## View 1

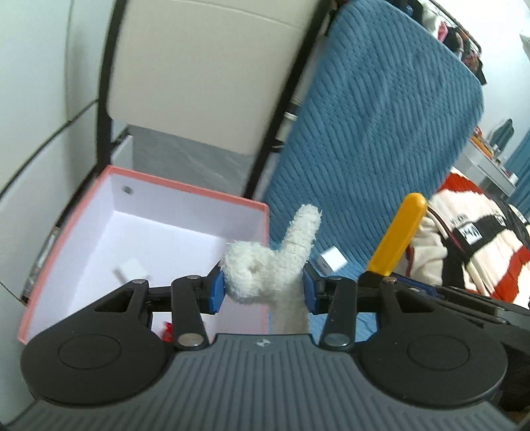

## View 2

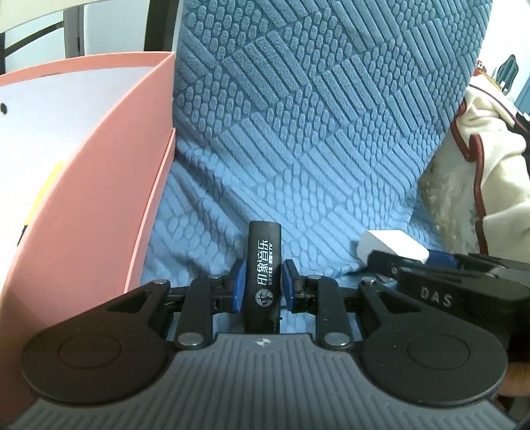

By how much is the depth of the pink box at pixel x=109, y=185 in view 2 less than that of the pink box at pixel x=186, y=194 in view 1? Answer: 32.7 cm
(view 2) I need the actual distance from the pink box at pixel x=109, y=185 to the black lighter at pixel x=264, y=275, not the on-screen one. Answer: About 10.4 cm
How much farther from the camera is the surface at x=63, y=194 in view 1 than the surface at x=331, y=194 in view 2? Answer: 20.6 cm
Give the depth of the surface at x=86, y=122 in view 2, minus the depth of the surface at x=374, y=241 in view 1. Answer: -34.3 cm
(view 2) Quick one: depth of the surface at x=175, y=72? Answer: About 20.2 cm
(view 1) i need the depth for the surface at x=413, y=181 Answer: About 45.1 cm
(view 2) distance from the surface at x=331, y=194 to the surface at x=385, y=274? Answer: About 12.5 cm
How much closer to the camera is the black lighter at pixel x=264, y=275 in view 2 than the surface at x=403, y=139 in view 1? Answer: 24.0 cm
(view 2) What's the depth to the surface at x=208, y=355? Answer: About 5.3 cm
